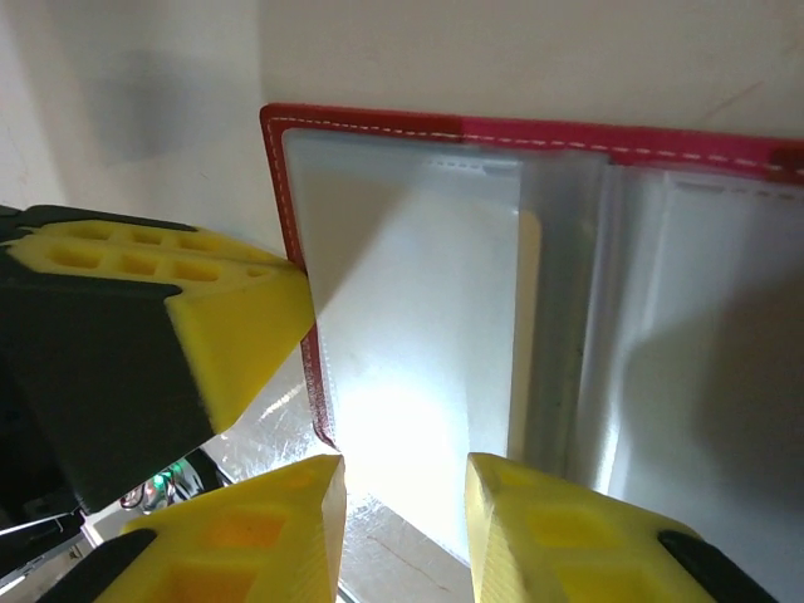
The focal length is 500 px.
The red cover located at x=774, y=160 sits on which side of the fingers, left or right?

Right

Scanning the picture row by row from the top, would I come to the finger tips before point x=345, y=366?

No

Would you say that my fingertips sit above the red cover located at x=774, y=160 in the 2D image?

No

